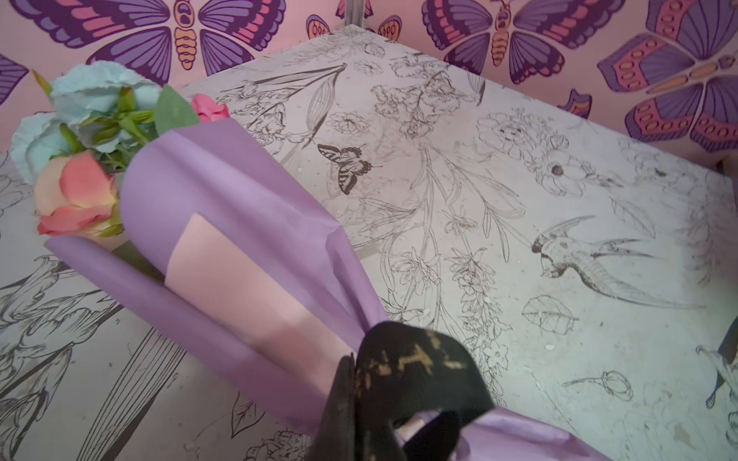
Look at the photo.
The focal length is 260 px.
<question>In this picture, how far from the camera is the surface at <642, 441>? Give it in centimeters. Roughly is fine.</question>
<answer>18</answer>
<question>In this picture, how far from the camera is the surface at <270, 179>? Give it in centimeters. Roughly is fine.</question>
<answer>20</answer>
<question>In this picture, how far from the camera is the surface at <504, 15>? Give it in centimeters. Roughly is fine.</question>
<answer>47</answer>
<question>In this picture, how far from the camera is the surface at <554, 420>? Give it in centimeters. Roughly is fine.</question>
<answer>19</answer>
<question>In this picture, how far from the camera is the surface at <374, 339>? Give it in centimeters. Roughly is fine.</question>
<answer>8</answer>
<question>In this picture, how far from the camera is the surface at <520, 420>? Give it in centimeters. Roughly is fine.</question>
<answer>14</answer>
